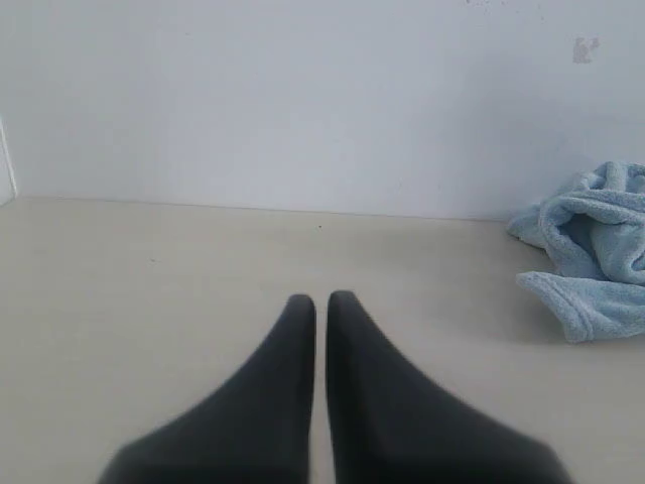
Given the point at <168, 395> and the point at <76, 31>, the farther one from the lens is the point at <76, 31>.
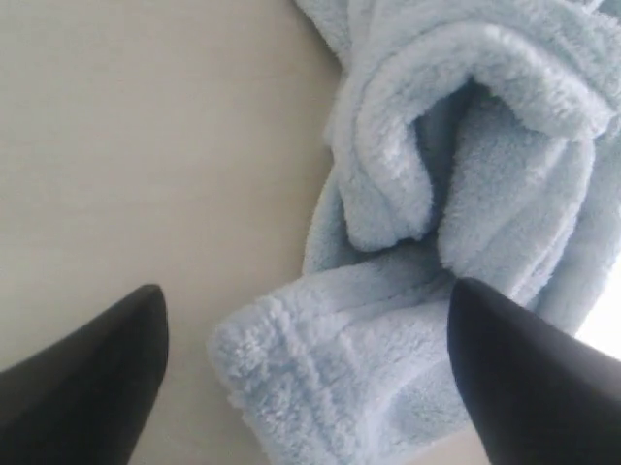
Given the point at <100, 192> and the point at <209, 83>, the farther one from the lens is the point at <209, 83>.
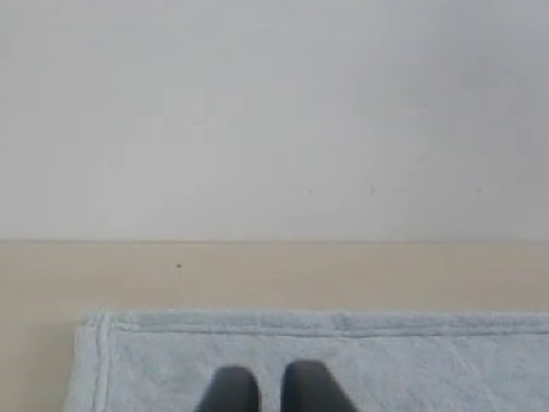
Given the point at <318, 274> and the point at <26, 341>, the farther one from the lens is the point at <318, 274>.
